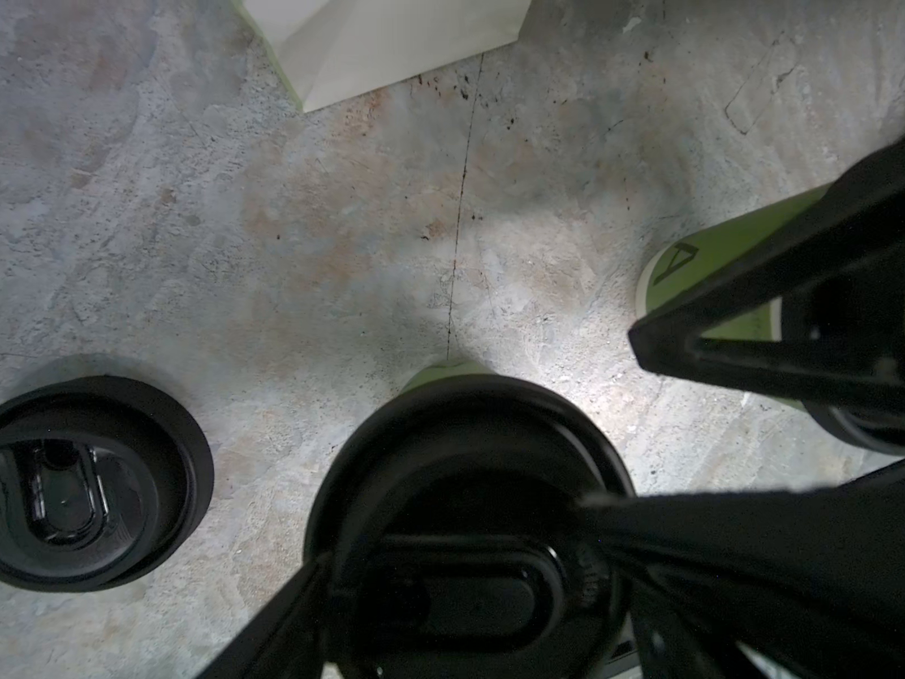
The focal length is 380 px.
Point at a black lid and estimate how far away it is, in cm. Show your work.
Position in the image: (83, 470)
Edge pixels: (55, 385), (104, 587)
Size in the image = sqrt((104 - 55)^2 + (587 - 385)^2) = 208 px
Actual size: about 8.3 cm
Distance = focal length * actual size / size in the image = 380 * 8.3 / 208 = 15.2 cm
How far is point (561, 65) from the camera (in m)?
0.192
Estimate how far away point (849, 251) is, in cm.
7.4
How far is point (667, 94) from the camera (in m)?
0.203
